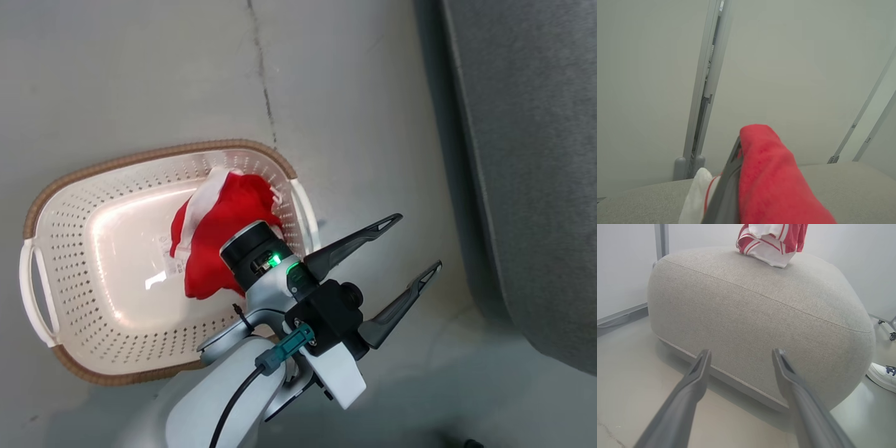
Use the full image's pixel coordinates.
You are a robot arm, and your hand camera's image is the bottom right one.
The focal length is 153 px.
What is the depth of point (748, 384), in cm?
37.4
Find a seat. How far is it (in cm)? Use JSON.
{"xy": [763, 310], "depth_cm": 28.5}
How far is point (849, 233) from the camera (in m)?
1.01
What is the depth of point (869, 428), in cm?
48.1
